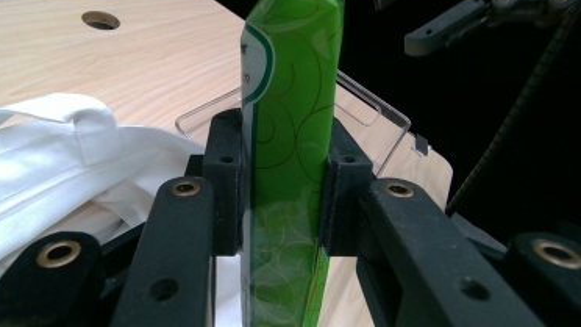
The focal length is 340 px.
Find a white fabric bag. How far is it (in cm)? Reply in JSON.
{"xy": [11, 177], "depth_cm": 19.1}
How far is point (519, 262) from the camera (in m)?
0.061
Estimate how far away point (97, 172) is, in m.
0.223
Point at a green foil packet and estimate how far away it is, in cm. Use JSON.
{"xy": [292, 33], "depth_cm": 7.5}
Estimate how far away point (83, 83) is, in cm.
37.1
